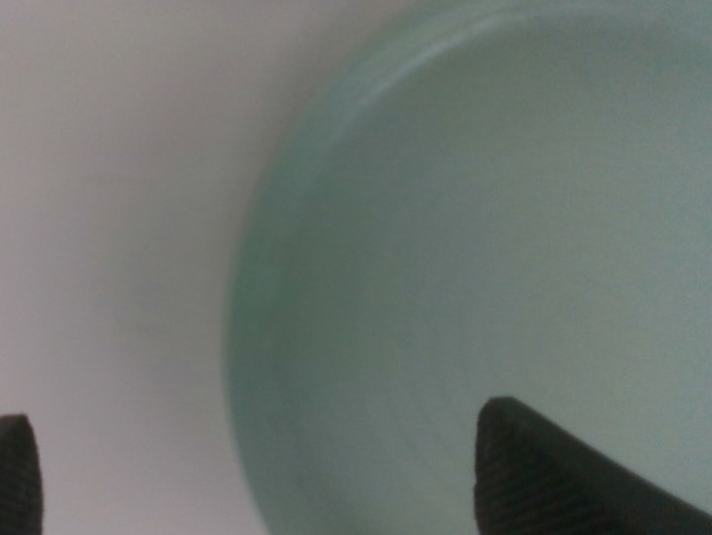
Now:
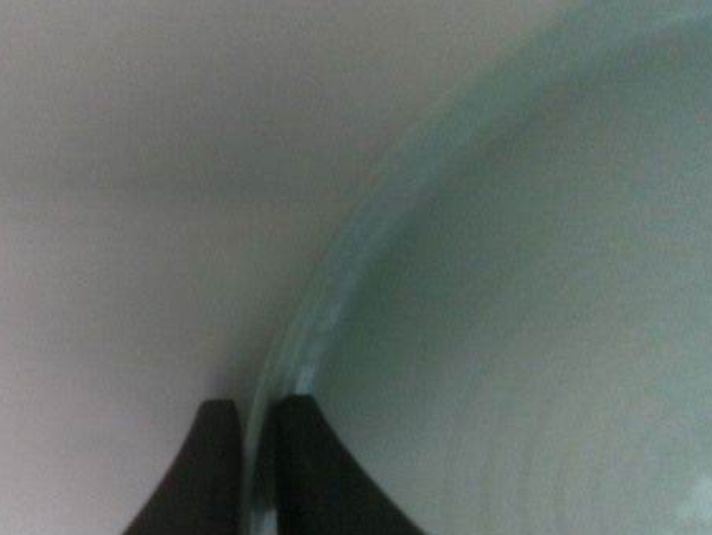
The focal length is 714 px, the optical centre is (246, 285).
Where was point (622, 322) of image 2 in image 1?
[485, 264]
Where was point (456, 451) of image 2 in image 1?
[384, 358]
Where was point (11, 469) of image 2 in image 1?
[100, 379]
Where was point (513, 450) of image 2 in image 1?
[423, 355]
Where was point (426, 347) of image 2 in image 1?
[355, 288]
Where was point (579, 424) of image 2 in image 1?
[466, 335]
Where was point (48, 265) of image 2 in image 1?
[117, 249]
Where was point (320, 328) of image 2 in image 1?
[286, 279]
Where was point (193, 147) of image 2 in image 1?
[199, 173]
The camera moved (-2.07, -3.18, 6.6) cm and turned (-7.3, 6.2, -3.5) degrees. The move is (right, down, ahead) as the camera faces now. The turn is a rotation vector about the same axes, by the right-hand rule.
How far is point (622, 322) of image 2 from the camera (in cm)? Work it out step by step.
In image 1: (485, 264)
Lens distortion: small
Without the rotation = (485, 264) rotated by (7.3, -6.2, 3.5) degrees = (407, 186)
Shift in x = 407 - 622 = -215 px
Pixels from centre = 407 - 246 = 161 px
Depth = (focal length * move right - pixels from centre * move ahead) / shift = (714 * (-2.07) - 161 * 6.6) / (-215) = (-1477.98 - 1062.6) / (-215) = -2540.58 / (-215) = 11.8 cm
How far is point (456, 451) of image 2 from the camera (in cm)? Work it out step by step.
In image 1: (384, 358)
Lens distortion: small
Without the rotation = (384, 358) rotated by (7.3, -6.2, 3.5) degrees = (303, 272)
Shift in y = 272 - 451 = -179 px
Pixels from centre = 272 - 285 = -13 px
Depth = (focal length * move down - pixels from centre * move ahead) / shift = (714 * (-3.18) - (-13) * 6.6) / (-179) = (-2270.52 - (-85.8)) / (-179) = -2184.72 / (-179) = 12.2 cm
